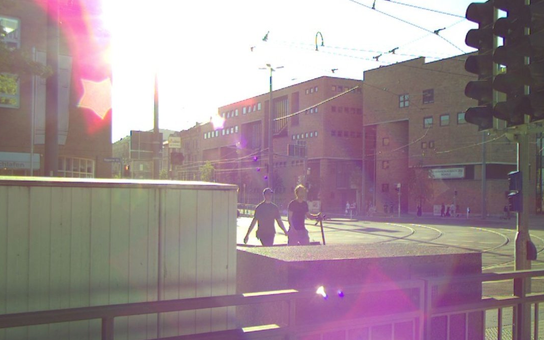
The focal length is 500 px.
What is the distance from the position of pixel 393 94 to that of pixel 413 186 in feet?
55.7

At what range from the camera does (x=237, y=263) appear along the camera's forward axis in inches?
454

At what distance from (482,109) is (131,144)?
29.5 metres

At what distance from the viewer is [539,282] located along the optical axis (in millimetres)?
9315

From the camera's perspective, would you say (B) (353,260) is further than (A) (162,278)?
Yes

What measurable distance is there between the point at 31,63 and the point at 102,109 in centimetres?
1450

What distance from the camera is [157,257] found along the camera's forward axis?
12.7m

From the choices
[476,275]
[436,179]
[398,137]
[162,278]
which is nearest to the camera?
[162,278]

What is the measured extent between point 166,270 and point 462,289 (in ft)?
19.4

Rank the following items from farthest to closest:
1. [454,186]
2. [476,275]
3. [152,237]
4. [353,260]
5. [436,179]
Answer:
[436,179], [454,186], [152,237], [353,260], [476,275]

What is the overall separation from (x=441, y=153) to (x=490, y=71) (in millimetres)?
64757

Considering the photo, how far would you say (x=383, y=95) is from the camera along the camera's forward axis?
74.7 m

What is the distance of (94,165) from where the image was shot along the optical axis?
27.4m

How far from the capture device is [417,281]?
9.48 metres

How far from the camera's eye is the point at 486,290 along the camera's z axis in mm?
8583

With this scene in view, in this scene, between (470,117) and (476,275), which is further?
(476,275)

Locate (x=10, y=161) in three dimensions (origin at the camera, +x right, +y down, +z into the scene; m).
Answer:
(-13.11, -0.39, 25.12)

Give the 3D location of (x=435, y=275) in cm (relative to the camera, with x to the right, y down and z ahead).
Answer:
(340, 210, 1020)

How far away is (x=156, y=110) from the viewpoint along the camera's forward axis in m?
32.7

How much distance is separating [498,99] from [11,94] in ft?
85.7

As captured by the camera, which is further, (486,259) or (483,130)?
(486,259)

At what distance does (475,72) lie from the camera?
542 centimetres

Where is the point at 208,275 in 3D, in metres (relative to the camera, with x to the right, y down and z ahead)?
(-1.11, 1.78, 8.69)
